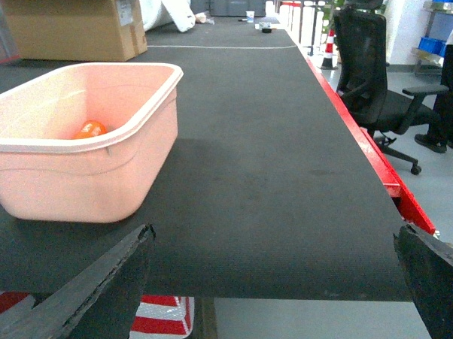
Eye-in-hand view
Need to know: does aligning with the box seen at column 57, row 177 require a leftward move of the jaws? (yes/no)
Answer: yes
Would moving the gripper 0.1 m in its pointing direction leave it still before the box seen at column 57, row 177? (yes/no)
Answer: yes
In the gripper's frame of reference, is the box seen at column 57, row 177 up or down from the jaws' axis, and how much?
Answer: down 0.118 m
